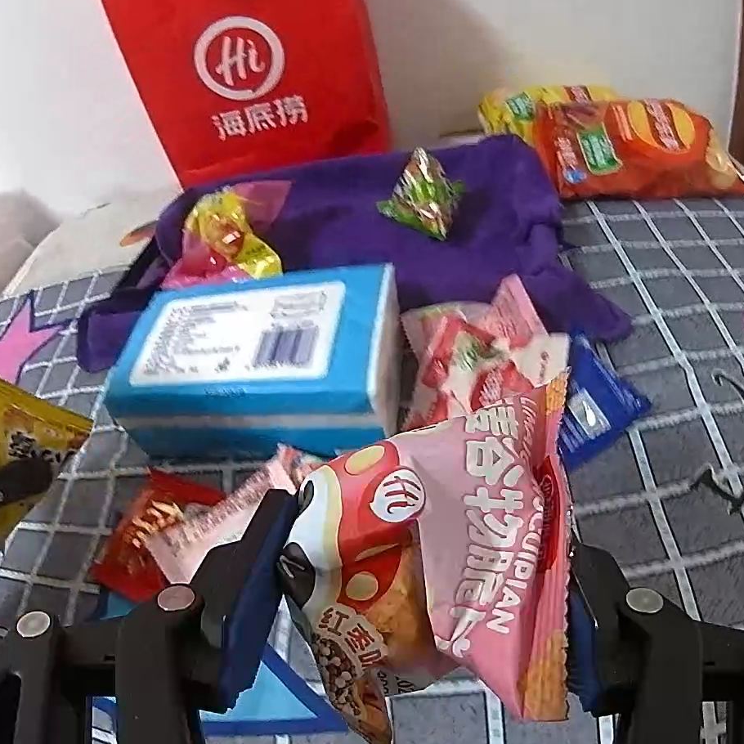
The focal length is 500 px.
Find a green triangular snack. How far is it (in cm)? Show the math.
Location: (426, 198)
Edge pixels: (399, 179), (454, 215)
Span in pixels = sqrt((454 - 399)^2 + (215 - 179)^2) = 66 px
Actual span: about 4.8 cm
Depth = focal length * actual span / span in pixels = 500 * 4.8 / 66 = 36.4 cm
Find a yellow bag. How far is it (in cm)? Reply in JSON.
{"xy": [25, 439], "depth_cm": 19.7}
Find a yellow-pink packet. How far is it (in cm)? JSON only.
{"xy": [230, 235], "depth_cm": 34.0}
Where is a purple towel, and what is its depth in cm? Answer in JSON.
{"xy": [483, 243], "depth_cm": 35.7}
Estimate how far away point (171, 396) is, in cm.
23.0
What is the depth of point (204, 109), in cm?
40.7
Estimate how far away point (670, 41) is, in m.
0.448
